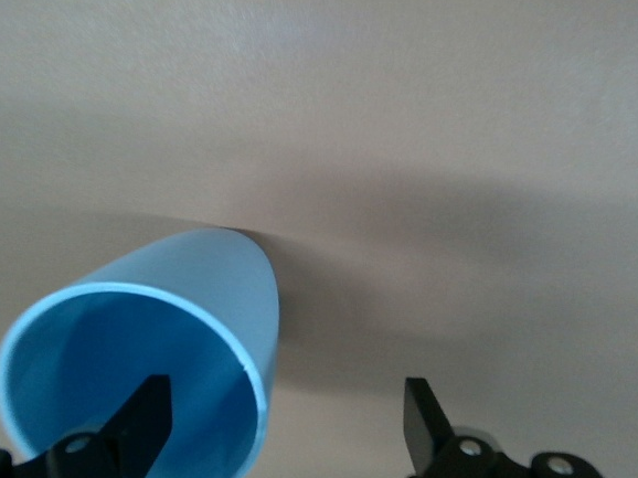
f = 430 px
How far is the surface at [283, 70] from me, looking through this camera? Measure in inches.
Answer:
7.6 inches
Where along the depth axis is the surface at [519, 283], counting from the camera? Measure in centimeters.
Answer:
21.8 centimeters
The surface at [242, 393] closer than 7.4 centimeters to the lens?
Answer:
no
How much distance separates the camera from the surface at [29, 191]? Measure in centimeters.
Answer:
21.3 centimeters
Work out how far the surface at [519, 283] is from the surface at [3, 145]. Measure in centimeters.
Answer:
26.6 centimeters
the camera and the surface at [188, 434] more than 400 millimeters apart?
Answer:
no
